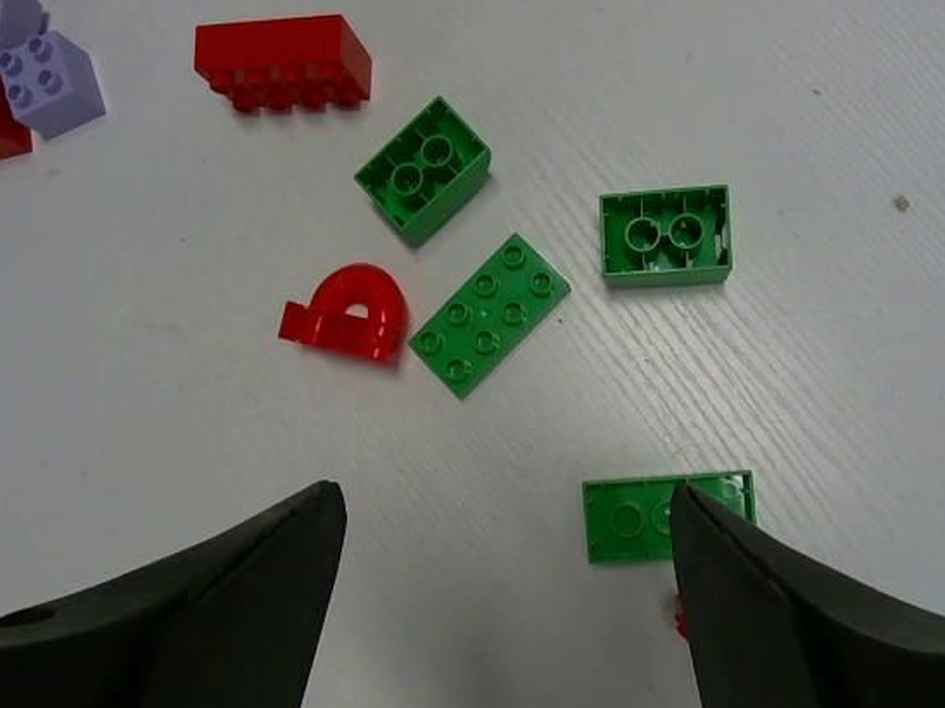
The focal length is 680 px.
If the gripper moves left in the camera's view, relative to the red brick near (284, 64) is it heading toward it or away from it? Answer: Toward it
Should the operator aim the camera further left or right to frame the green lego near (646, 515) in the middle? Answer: Right
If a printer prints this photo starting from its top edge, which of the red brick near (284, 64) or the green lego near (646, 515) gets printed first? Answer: The red brick
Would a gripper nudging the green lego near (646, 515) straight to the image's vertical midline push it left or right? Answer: Left
